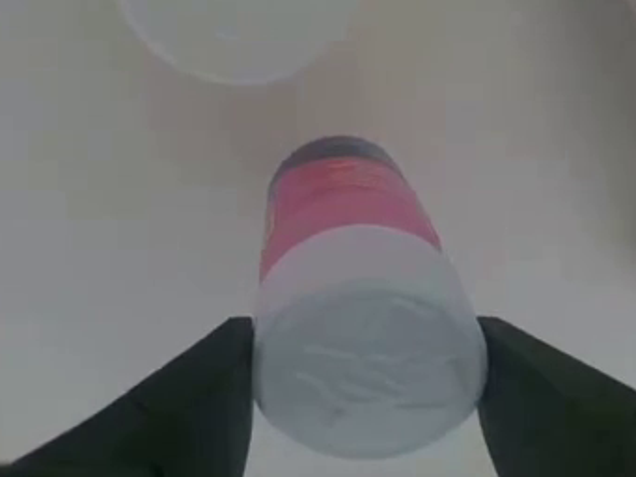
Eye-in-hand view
please estimate depth for pixel <183, 340>
Answer: 19.6 cm.
Say the depth of pixel <487, 68>.
Answer: 17.9 cm.
How far does the camera sit from pixel <140, 330>?
Answer: 19.4 cm.
Distance of pixel <267, 312> from the lens?
Answer: 9.4 cm.
From the camera's viewpoint, is pixel <480, 354> closer in than pixel <491, 34>?
Answer: Yes.
camera to pixel <631, 183> distance pls
Answer: 19.6 cm.
